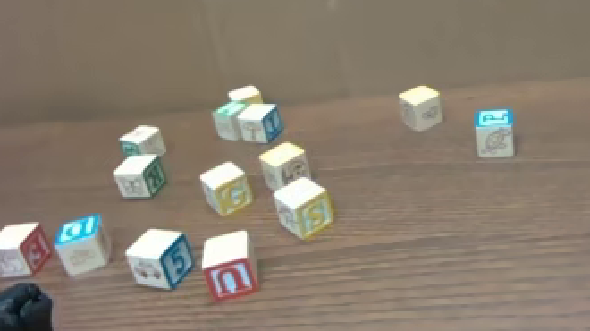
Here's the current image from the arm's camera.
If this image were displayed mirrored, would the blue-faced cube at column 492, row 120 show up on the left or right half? Left
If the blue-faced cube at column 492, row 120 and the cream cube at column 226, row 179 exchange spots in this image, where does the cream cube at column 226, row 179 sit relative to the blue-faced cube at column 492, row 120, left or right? Right
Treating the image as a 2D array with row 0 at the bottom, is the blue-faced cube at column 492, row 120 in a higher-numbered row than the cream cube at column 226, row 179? Yes
